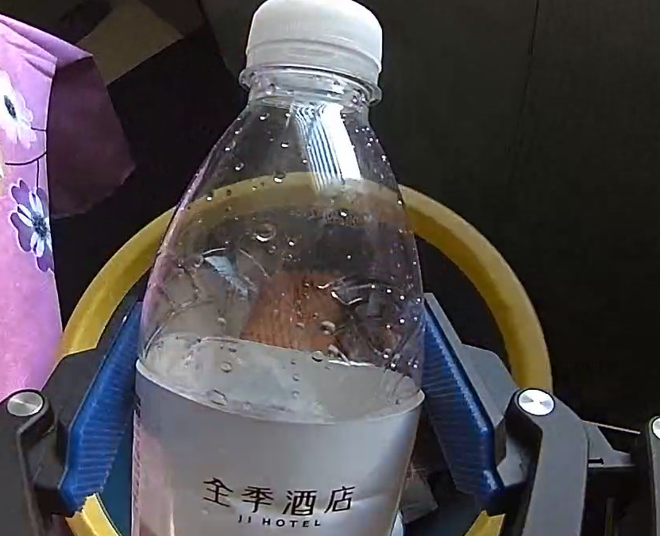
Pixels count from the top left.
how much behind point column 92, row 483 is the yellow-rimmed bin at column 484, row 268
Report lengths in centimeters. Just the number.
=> 15.2
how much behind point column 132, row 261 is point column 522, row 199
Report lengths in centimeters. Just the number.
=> 31.6
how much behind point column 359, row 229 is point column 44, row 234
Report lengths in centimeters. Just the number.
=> 20.7
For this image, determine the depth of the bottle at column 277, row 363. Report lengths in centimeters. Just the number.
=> 8.5
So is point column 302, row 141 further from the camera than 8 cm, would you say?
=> yes
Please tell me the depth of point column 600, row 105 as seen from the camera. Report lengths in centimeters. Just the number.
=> 37.9
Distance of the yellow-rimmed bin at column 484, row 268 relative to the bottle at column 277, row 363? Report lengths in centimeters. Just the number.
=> 16.0
